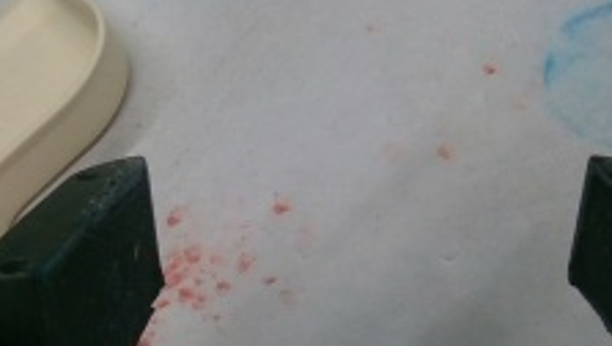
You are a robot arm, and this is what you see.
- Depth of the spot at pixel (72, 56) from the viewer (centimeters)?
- Depth: 22.5 centimeters.
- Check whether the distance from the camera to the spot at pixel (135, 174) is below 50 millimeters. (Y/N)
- N.
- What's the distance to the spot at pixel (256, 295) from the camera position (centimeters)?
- Depth: 15.0 centimeters.
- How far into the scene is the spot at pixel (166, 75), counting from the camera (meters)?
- 0.206 meters, roughly.
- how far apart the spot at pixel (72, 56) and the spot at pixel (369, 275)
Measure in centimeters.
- Somewhere around 14.5 centimeters.
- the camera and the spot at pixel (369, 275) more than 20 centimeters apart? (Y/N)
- N.
